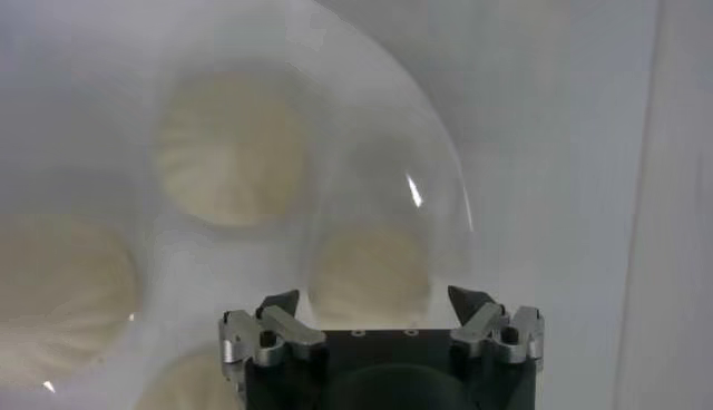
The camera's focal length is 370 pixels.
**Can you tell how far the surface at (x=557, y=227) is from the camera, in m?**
Approx. 0.306 m.

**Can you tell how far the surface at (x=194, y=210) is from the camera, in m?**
Approx. 0.206 m.

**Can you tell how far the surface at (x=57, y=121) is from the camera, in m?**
Approx. 0.176 m.

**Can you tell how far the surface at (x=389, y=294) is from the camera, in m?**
Approx. 0.262 m.

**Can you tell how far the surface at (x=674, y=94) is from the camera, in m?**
Approx. 0.325 m.

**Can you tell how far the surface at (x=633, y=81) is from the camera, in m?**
Approx. 0.324 m.

